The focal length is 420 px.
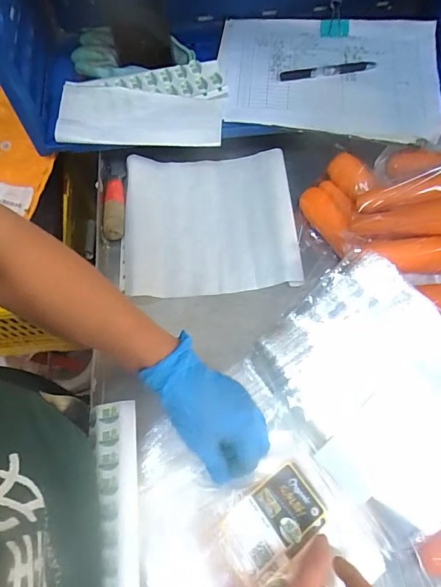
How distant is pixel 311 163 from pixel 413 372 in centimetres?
33.5

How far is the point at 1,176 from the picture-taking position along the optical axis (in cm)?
60.0

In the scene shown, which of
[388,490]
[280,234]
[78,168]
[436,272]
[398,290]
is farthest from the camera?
[78,168]

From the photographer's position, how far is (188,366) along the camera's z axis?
1.235 feet

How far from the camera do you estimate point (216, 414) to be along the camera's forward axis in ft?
1.239

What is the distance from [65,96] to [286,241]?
0.346 meters

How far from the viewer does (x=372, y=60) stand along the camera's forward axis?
23.71 inches

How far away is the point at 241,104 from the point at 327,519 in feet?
1.688

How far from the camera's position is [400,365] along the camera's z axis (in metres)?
0.423

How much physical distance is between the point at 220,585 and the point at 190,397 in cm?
18.1

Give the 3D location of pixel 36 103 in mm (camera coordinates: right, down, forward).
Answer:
(-232, -239, 523)

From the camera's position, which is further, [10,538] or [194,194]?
[194,194]

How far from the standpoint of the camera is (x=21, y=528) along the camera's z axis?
0.832 feet

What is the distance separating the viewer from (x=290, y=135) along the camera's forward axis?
57.1 cm

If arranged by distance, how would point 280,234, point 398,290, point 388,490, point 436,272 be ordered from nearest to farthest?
point 388,490 → point 398,290 → point 436,272 → point 280,234

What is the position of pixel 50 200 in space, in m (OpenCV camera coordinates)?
(-0.257, -0.141, 0.629)

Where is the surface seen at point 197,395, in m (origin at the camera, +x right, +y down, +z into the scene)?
(-0.021, 0.092, 0.375)

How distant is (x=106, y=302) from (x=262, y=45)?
50.0cm

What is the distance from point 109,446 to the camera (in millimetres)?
392

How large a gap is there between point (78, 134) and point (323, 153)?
0.331 meters

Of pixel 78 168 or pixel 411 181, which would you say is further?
pixel 78 168

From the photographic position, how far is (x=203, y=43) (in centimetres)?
67.9

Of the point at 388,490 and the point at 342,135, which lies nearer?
the point at 388,490
